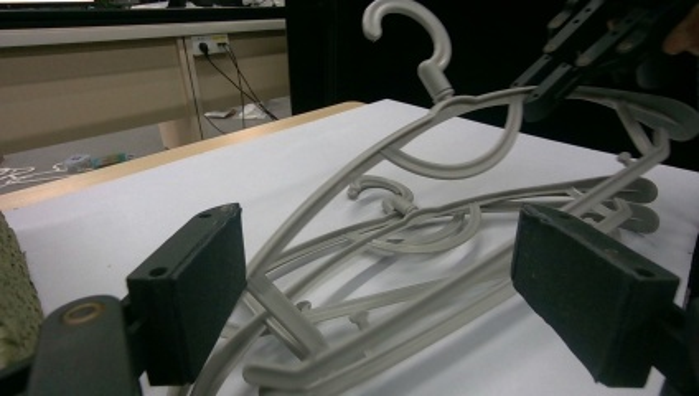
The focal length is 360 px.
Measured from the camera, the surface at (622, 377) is 70 mm away.
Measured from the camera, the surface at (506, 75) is 996 mm away.
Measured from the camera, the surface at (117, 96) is 1495 mm away.
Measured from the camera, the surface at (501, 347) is 231 mm away.
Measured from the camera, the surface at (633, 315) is 66 mm away.
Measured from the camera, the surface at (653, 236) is 337 mm away.
